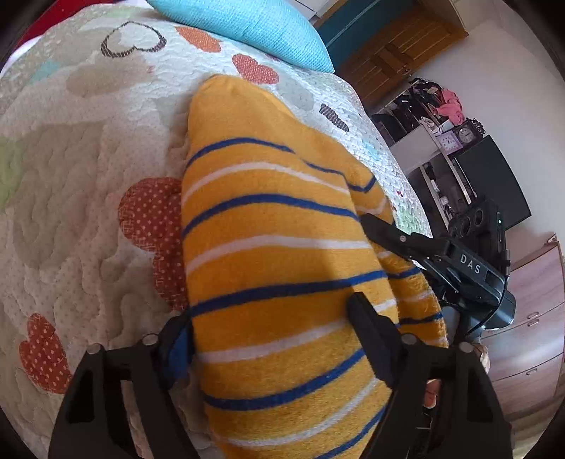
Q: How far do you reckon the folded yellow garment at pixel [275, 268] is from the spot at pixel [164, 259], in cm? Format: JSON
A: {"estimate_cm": 7.1}
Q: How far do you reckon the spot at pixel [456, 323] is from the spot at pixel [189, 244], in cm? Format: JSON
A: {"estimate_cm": 21.4}
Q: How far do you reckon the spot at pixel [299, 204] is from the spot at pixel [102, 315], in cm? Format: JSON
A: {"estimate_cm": 12.6}
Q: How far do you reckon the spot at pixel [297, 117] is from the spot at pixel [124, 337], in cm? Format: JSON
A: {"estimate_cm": 31.7}
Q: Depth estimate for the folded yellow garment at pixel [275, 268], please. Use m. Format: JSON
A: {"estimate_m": 0.094}
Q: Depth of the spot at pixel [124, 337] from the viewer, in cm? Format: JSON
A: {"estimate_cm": 8.5}
